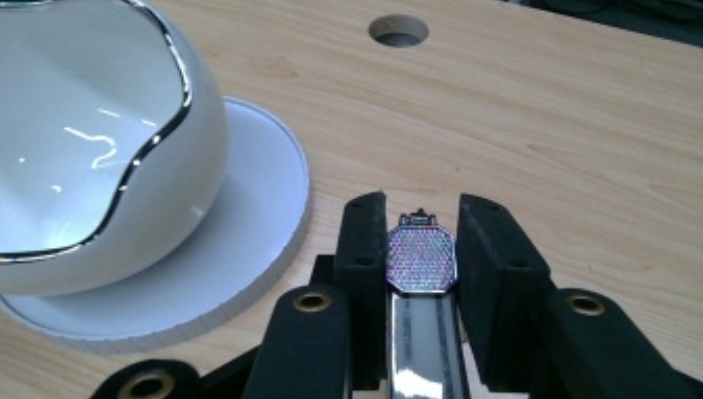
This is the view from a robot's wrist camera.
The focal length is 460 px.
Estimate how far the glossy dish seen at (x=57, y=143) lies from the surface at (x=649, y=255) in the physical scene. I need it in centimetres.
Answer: approximately 27.5cm
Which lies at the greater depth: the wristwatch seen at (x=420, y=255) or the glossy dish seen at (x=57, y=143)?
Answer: the glossy dish
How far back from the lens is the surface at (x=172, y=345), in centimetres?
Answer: approximately 21.3cm
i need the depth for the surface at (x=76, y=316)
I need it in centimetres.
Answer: approximately 21.1cm
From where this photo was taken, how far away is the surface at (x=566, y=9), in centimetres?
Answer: approximately 159.6cm
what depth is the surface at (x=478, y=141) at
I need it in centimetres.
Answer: approximately 29.0cm
